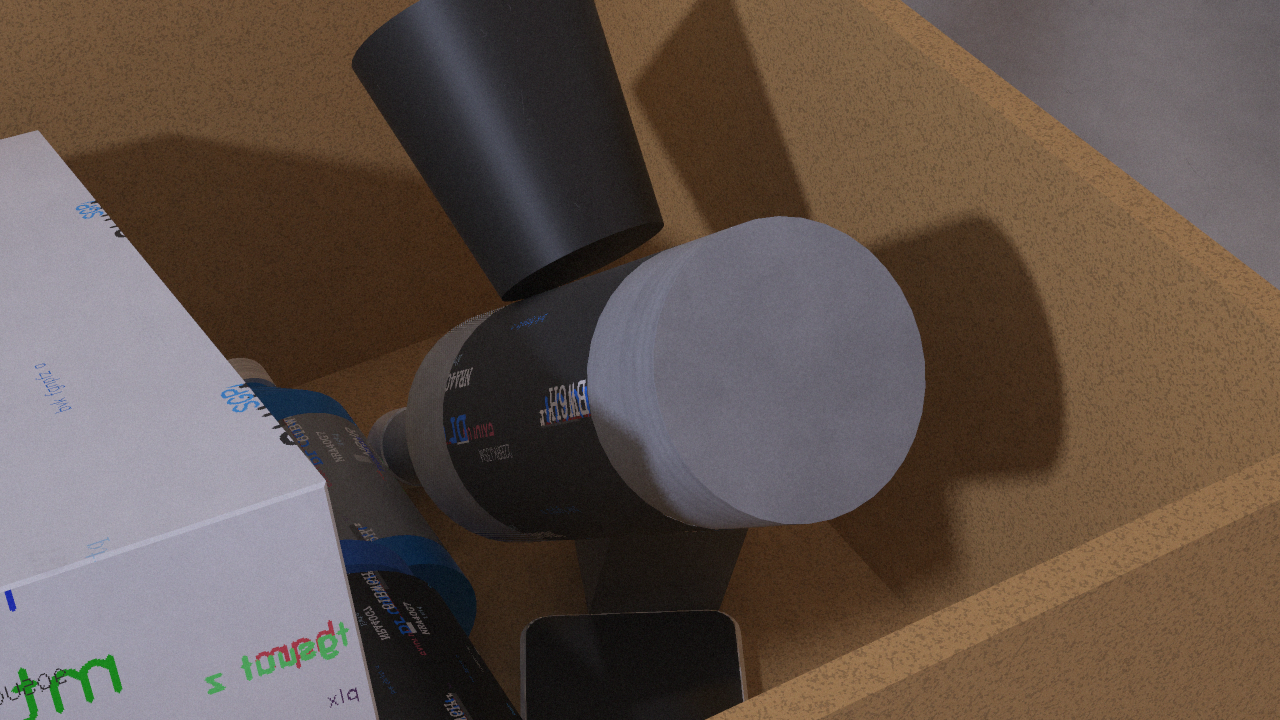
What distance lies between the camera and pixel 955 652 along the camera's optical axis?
442 millimetres

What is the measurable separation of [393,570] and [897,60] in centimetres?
21.6

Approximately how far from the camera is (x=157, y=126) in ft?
2.41

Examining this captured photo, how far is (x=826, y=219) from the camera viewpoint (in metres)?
0.70

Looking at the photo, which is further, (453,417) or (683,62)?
(683,62)

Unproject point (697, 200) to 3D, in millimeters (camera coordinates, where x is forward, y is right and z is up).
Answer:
(783, 21, 59)

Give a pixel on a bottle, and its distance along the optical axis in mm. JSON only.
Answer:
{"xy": [671, 394], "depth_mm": 506}

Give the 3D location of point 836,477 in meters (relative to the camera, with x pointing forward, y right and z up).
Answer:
(0.522, 0.048, -0.029)

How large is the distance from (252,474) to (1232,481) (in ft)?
0.72

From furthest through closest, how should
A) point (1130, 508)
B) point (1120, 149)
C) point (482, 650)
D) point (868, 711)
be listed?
1. point (1120, 149)
2. point (482, 650)
3. point (1130, 508)
4. point (868, 711)

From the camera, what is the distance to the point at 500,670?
28.50 inches

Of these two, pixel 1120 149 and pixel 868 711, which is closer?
pixel 868 711

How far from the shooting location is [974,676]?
1.482 feet

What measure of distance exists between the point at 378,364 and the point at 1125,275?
0.36 m

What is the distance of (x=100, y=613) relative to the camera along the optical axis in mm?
405

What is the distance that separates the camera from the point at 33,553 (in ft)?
1.33

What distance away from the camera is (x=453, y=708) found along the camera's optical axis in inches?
23.40

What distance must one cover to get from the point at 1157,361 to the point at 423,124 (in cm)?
21.7
